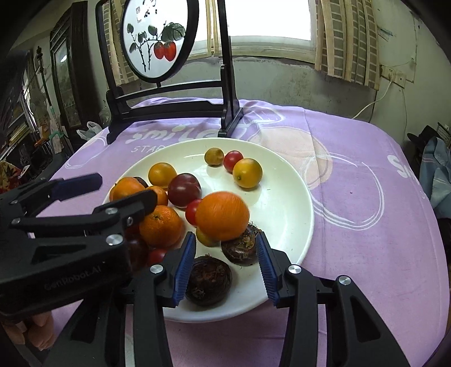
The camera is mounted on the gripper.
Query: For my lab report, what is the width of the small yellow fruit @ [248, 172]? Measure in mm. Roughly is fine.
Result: 37
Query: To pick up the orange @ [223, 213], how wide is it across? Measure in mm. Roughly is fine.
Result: 45
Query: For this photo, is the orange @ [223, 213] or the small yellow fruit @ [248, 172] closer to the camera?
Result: orange
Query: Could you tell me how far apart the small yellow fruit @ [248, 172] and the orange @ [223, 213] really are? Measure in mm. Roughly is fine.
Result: 90
